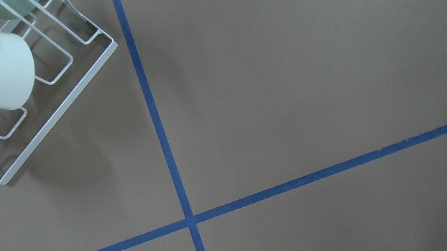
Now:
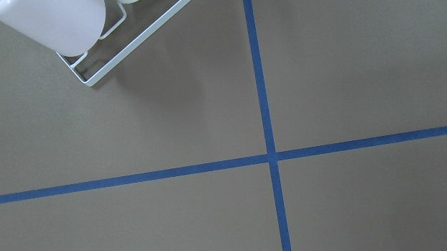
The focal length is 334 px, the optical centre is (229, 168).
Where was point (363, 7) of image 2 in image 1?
[250, 62]
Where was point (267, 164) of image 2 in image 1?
[187, 229]
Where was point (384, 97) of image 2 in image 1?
[285, 143]
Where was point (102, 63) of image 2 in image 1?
[13, 159]
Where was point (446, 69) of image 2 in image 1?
[339, 106]
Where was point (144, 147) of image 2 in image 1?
[65, 234]
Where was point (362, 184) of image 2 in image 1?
[281, 231]
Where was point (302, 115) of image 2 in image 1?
[211, 175]
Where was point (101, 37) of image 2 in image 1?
[5, 136]
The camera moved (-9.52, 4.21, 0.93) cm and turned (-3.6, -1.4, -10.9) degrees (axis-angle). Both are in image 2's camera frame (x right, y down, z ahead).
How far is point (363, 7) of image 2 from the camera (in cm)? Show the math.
In image 1: (250, 62)
Lens distortion: small
Without the rotation = (250, 62) rotated by (3.6, 1.4, 10.9) degrees = (281, 45)
Parallax in x = 281 - 363 = -82 px
Pixels from centre = 281 - 229 = 52 px
Depth = (focal length · move right - pixels from centre · move ahead) / parallax = (334 · (-9.52) - 52 · 0.93) / (-82) = (-3179.68 - 48.36) / (-82) = -3228.04 / (-82) = 39.4 cm
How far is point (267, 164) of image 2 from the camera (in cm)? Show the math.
In image 1: (187, 229)
Lens distortion: small
Without the rotation = (187, 229) rotated by (3.6, 1.4, 10.9) degrees = (187, 199)
Parallax in x = 187 - 267 = -80 px
Pixels from centre = 187 - 229 = -42 px
Depth = (focal length · move right - pixels from centre · move ahead) / parallax = (334 · (-9.52) - (-42) · 0.93) / (-80) = (-3179.68 - (-39.06)) / (-80) = -3140.62 / (-80) = 39.3 cm
